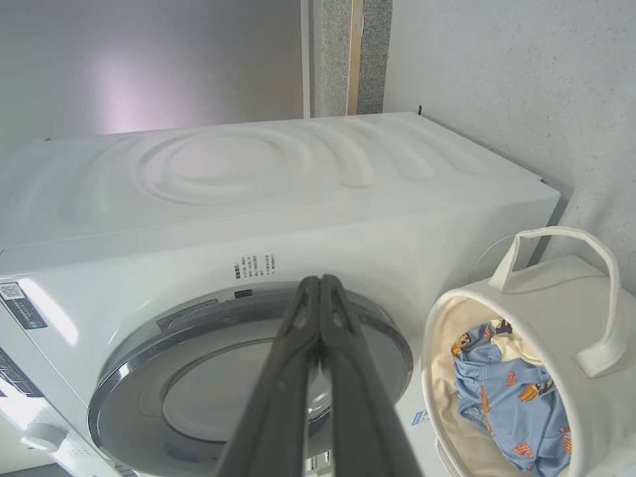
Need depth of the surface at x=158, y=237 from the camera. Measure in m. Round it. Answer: 0.37
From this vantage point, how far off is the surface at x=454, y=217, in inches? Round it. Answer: 16
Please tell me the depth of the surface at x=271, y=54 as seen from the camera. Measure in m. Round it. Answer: 1.06
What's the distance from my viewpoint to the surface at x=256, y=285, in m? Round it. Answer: 0.39
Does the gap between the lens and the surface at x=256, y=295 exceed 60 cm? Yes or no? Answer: no
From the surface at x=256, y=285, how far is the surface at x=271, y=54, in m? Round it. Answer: 0.95
